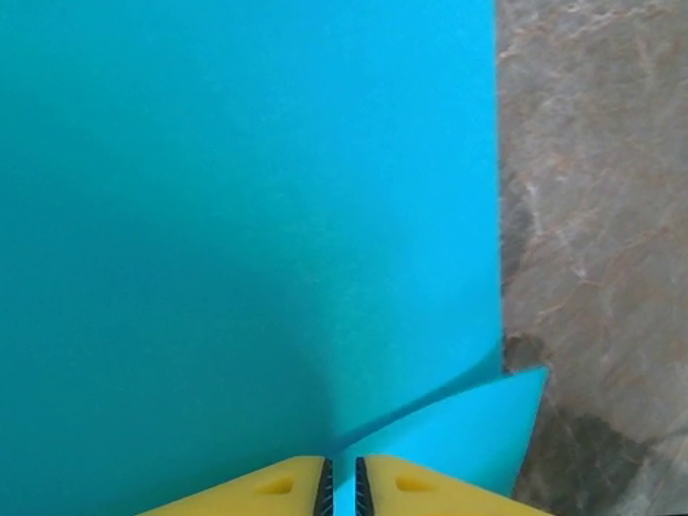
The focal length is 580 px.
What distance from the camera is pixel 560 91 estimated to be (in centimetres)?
11.3

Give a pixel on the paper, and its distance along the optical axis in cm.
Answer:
(168, 180), 7.1 cm

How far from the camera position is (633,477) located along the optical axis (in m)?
0.182

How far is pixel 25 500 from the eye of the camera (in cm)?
7.0

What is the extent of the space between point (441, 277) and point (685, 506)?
0.611 ft

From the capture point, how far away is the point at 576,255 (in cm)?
13.0

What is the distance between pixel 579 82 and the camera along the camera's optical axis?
0.380 ft

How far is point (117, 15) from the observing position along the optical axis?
64 mm

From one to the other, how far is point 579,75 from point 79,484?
0.370ft

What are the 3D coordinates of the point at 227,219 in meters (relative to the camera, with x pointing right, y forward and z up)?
(-0.016, 0.077, 0.005)

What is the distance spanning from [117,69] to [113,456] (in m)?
0.049

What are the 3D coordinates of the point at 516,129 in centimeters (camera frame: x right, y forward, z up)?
(3.2, 10.8, 2.4)

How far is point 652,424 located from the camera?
0.590 feet

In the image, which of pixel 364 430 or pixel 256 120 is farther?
pixel 364 430

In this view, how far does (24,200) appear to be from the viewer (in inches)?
2.46

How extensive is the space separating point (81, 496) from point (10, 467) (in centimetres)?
1.0

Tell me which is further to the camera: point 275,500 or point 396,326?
point 396,326

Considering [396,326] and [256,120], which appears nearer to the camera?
[256,120]
